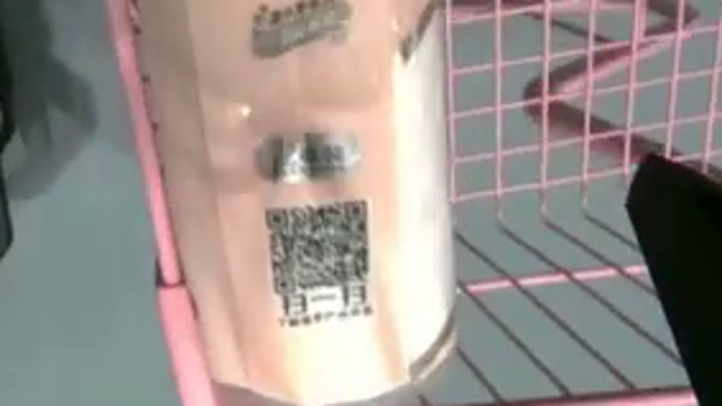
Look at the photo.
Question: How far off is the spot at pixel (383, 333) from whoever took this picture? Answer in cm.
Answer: 23.8 cm

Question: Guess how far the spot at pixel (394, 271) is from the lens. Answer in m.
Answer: 0.231 m

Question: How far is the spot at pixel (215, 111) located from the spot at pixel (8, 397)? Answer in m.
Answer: 0.919 m

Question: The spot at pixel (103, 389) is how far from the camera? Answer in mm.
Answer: 1018 mm

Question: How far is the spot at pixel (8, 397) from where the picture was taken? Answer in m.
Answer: 0.988 m

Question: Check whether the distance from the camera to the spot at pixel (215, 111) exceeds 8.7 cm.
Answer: yes

